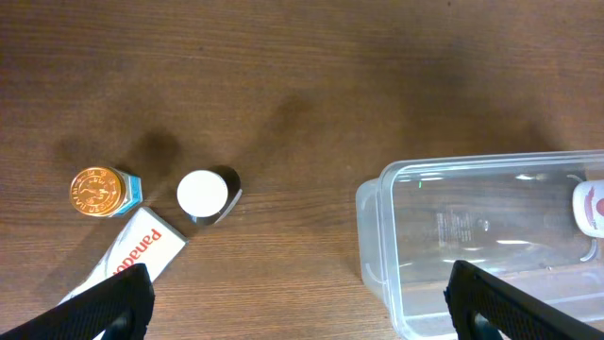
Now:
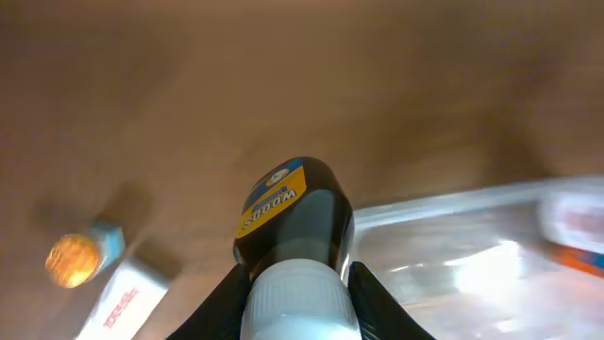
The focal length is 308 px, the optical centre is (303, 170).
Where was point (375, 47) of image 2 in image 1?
[400, 32]
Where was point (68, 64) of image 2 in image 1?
[111, 17]
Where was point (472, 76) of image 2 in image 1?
[488, 66]
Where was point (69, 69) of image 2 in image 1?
[111, 21]
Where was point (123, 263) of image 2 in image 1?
[143, 208]
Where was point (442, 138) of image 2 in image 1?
[461, 119]
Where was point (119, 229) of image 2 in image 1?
[138, 179]
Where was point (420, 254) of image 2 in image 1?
[441, 231]
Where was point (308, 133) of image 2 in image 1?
[335, 102]
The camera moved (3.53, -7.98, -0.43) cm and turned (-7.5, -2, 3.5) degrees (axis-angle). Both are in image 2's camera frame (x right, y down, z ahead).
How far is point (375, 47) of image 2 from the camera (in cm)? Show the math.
In image 1: (400, 32)
Lens distortion: small
Corrected for the turn = (400, 32) rotated by (7.5, 2, -3.5) degrees = (409, -28)
Shift in y = -28 − 47 = -75 px
Pixels from centre = -28 − 170 = -198 px
Depth = (focal length × move down − pixels from centre × move ahead) ÷ shift = (308 × (-7.98) − (-198) × (-0.43)) ÷ (-75) = (-2457.84 − 85.14) ÷ (-75) = -2542.98 ÷ (-75) = 33.9 cm
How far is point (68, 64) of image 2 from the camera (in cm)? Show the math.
In image 1: (111, 17)
Lens distortion: small
Corrected for the turn = (111, 17) rotated by (7.5, 2, -3.5) degrees = (101, -20)
Shift in y = -20 − 64 = -84 px
Pixels from centre = -20 − 170 = -190 px
Depth = (focal length × move down − pixels from centre × move ahead) ÷ shift = (308 × (-7.98) − (-190) × (-0.43)) ÷ (-84) = (-2457.84 − 81.7) ÷ (-84) = -2539.54 ÷ (-84) = 30.2 cm
